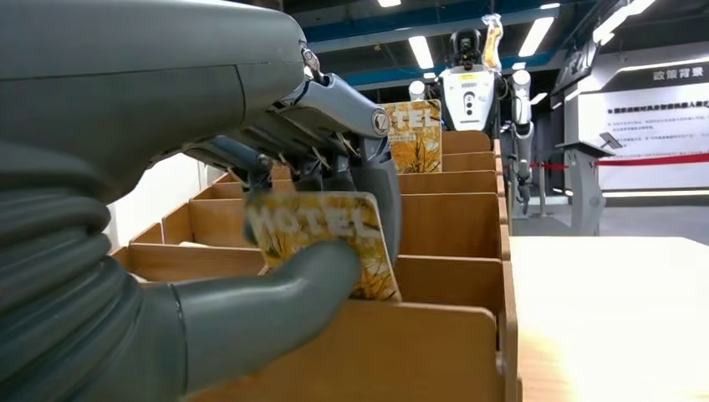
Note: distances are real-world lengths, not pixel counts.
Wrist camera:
Q: Please determine how far apart the spot at column 517, row 103 and the spot at column 522, row 127 are. Tell me briefly.
A: Around 0.13 meters, point to point.
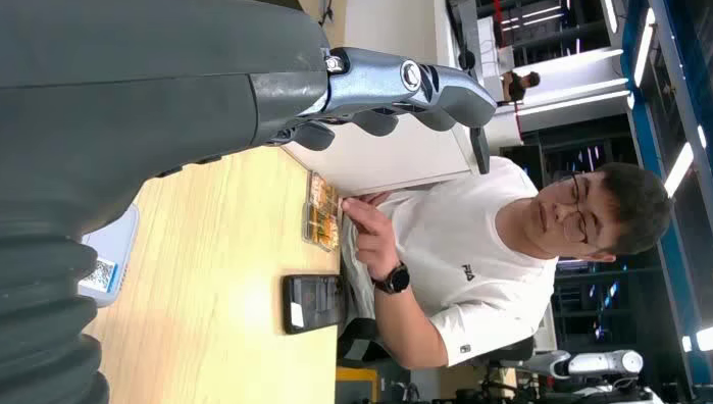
Q: Please determine how far apart the spot at column 453, row 250 and the spot at column 473, row 229 are. Tell me briefly.
A: Around 0.06 meters, point to point.
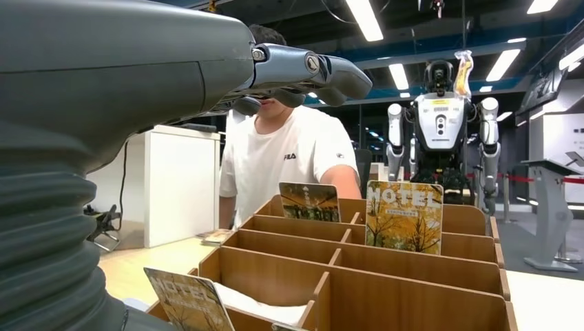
Q: Please determine how far apart the spot at column 306, row 286 and the spot at column 222, row 265 are. Tell me briefly.
A: Around 0.08 meters, point to point.
